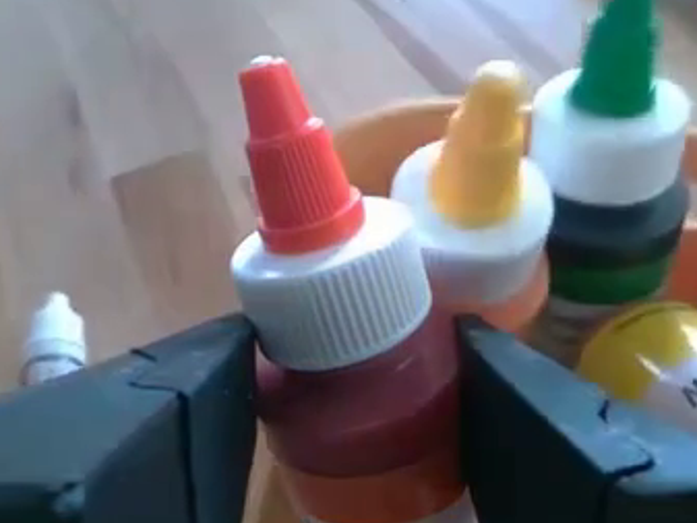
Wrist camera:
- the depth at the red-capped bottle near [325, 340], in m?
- About 0.090m.
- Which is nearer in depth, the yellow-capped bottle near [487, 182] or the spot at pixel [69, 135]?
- The yellow-capped bottle near [487, 182] is closer to the camera.
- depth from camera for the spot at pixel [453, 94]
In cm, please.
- Approximately 27.4cm.
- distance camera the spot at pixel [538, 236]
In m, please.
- Maybe 0.108m.
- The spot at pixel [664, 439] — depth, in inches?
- The camera is 2.7in from the spot at pixel [664, 439].
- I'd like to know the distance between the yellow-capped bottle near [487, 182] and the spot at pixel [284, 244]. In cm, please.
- My estimate is 3.4cm.
